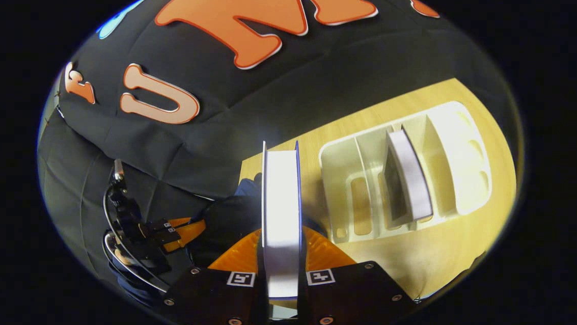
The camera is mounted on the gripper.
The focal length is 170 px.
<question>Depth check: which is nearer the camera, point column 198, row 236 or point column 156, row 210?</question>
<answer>point column 198, row 236</answer>
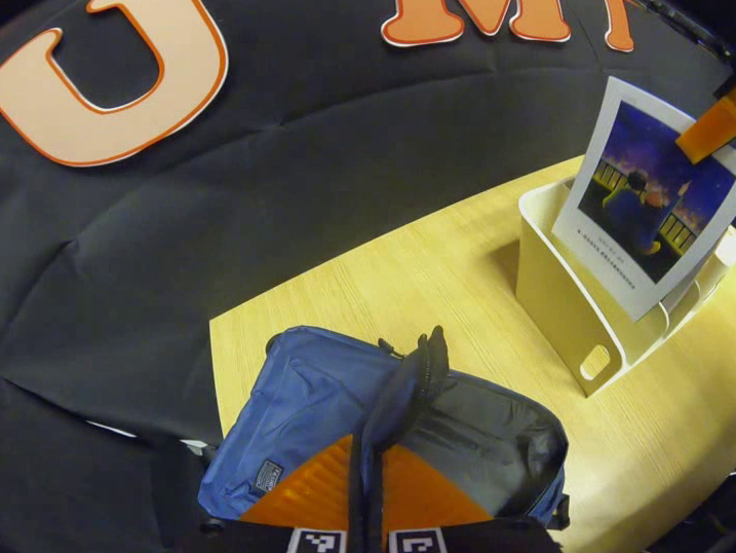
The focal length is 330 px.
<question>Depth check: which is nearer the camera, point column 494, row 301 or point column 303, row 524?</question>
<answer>point column 303, row 524</answer>
